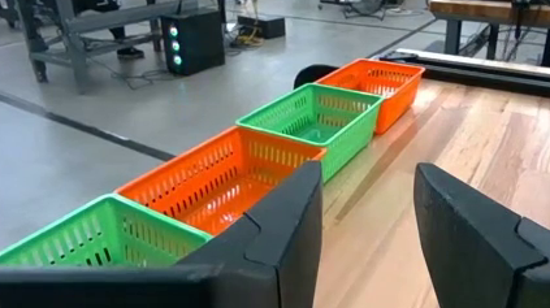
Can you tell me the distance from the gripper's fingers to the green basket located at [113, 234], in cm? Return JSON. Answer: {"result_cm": 28.8}
